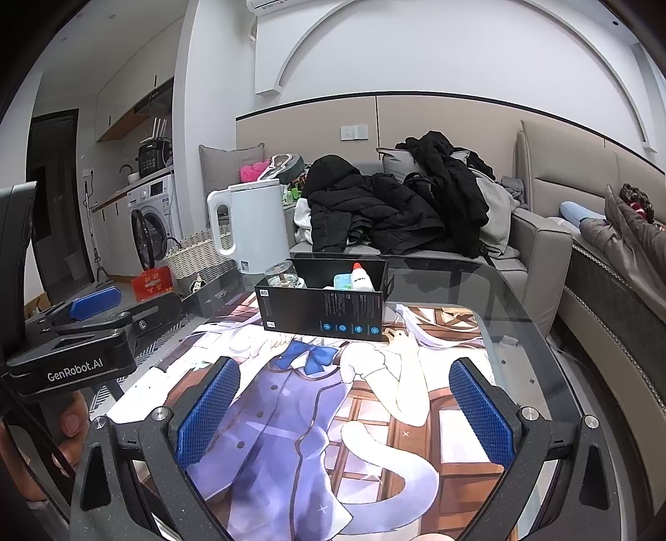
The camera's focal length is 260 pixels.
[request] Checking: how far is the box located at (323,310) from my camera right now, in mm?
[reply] roughly 328 millimetres
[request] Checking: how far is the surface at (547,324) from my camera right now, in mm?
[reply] roughly 818 millimetres
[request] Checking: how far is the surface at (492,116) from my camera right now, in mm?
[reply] roughly 1086 millimetres
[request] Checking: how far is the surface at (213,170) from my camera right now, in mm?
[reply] roughly 1279 millimetres
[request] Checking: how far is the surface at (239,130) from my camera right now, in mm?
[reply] roughly 1497 millimetres
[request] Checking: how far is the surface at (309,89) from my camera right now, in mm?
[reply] roughly 1307 millimetres
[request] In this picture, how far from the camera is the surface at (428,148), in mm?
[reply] roughly 954 millimetres
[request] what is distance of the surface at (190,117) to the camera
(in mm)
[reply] roughly 1055 millimetres
